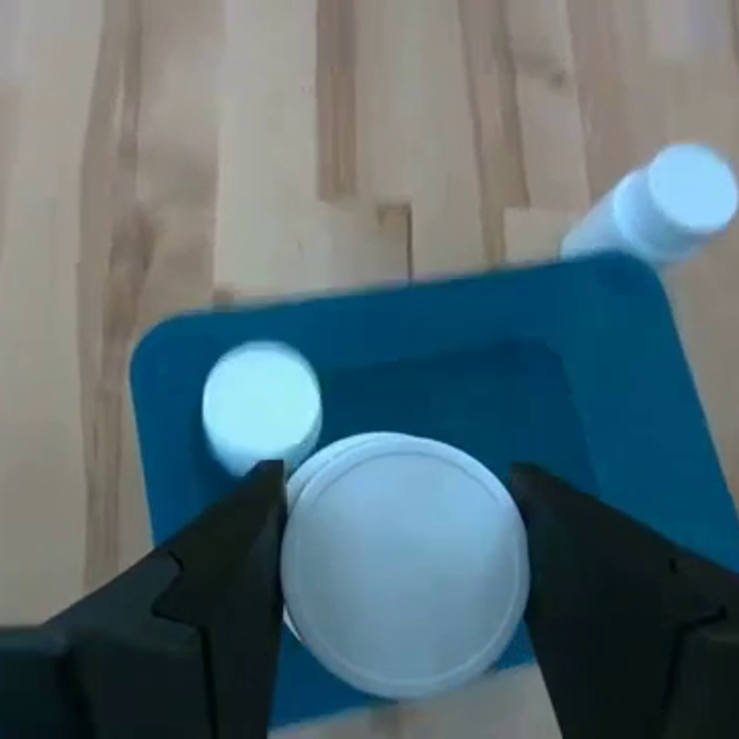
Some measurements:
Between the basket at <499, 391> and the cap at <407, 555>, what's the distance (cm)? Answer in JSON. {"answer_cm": 20.8}
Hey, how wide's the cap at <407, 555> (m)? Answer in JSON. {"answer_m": 0.034}
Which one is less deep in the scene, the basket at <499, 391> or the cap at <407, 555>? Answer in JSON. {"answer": "cap"}
